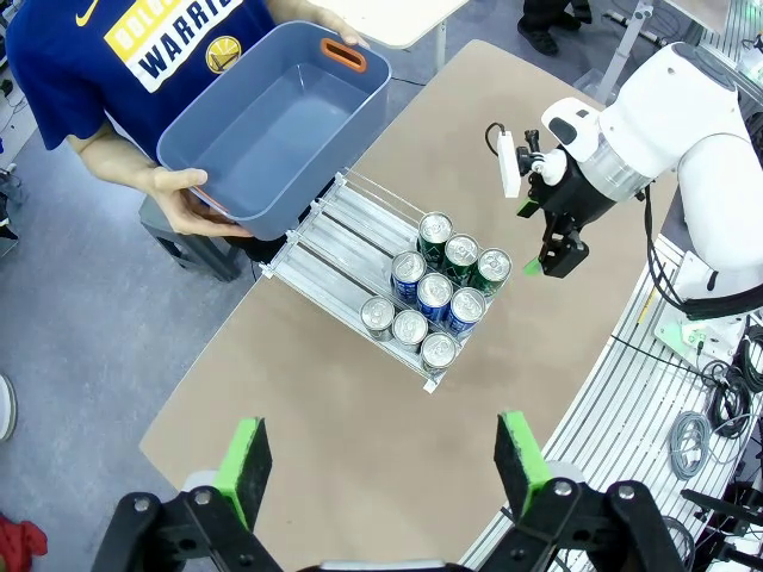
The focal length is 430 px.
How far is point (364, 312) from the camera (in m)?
0.631
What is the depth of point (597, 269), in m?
0.746
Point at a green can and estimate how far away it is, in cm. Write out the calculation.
Position in the image: (461, 249)
Opposite edges: (445, 257), (475, 261)
Apparent span = √((475 − 445)² + (261 − 257)²) = 30 px
Real span ≈ 4.6 cm
Depth = focal length × real span / apparent span = 430 × 4.6 / 30 = 65.9 cm
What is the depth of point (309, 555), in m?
0.646
